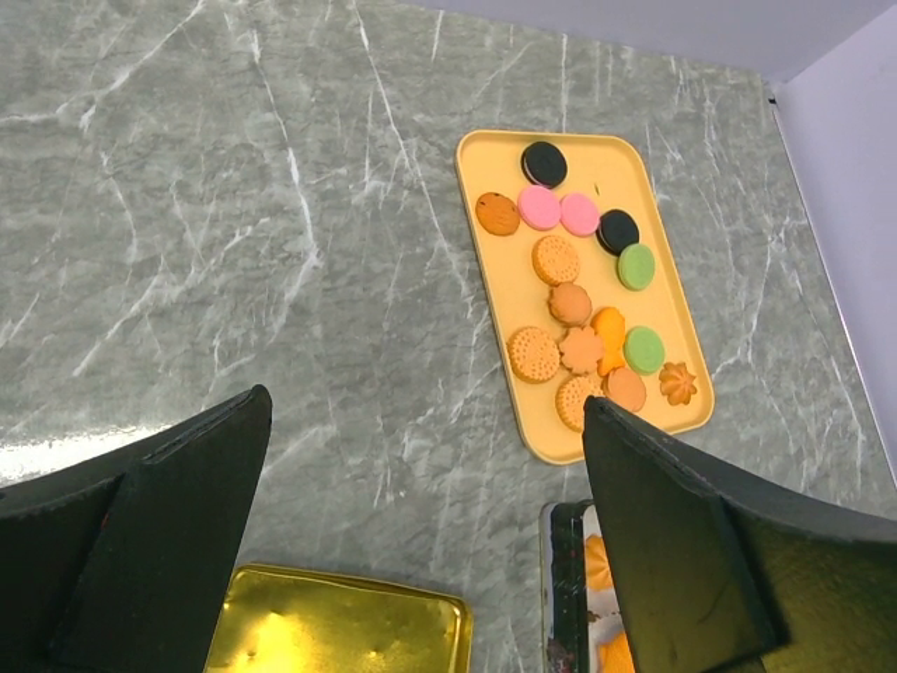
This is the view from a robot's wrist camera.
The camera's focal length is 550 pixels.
Measured at the fingertips, my distance to the gold tin lid @ (337,624) is 0.283 metres.
To line the gripper up with the tray @ (491,168), it needs to move 0.043 metres to the right.
In camera coordinates, the tray @ (491,168) has a depth of 0.511 metres.
